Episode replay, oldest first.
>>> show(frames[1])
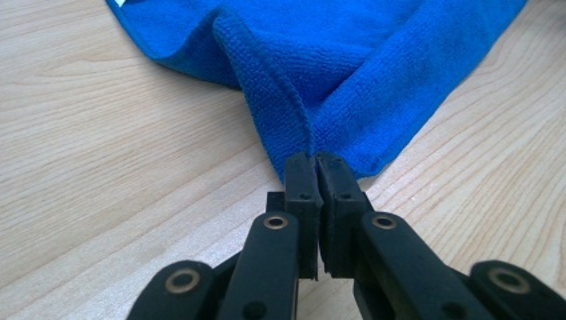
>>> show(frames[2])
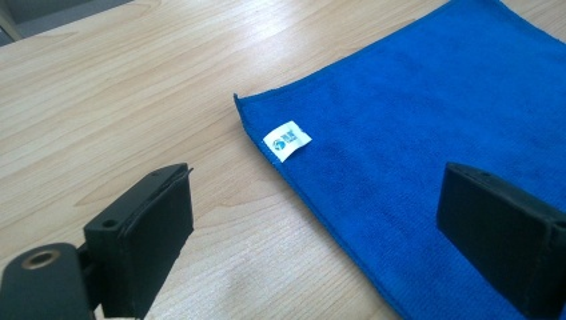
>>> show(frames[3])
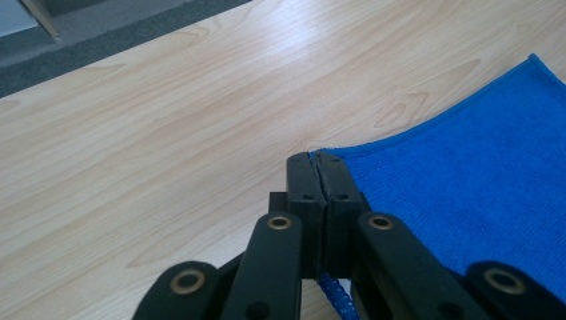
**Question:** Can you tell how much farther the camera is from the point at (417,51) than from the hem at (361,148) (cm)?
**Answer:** 5.3

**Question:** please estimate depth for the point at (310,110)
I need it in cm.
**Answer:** 23.3

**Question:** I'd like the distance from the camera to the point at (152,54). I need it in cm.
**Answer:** 26.0

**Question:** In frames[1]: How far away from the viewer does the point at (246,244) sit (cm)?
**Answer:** 6.4

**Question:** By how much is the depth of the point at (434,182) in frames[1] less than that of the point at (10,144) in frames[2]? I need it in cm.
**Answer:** 5.5

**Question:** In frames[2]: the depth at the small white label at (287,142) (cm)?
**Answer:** 19.6

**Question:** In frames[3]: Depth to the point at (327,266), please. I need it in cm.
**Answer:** 8.2

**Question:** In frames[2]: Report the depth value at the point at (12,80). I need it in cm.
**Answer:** 22.8

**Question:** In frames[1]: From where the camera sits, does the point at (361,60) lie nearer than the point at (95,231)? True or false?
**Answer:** False

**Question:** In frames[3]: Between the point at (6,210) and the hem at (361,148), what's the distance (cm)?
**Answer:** 24.4

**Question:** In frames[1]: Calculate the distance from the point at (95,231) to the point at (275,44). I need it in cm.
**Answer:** 10.8

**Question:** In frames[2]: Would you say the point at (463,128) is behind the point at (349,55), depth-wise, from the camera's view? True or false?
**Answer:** False

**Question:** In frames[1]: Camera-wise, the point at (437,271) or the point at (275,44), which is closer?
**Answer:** point at (437,271)

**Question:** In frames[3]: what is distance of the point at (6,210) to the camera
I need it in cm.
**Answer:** 18.9

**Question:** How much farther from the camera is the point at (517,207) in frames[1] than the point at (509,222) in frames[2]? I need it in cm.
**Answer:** 6.9

